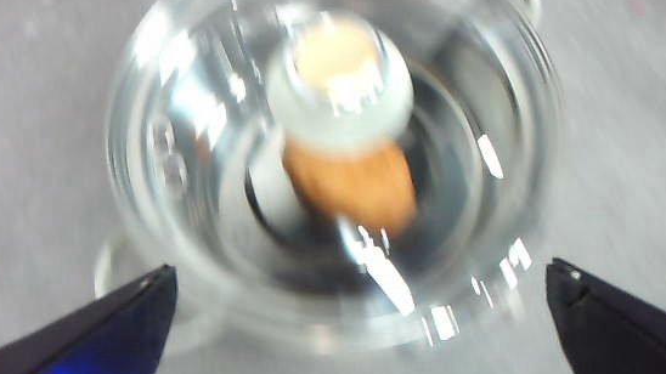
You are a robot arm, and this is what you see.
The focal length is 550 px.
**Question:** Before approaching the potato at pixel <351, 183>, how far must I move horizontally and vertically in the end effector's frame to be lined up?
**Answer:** left: 0.3 inches / down: 2.2 inches

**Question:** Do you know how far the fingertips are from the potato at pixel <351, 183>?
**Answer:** 8.1 inches

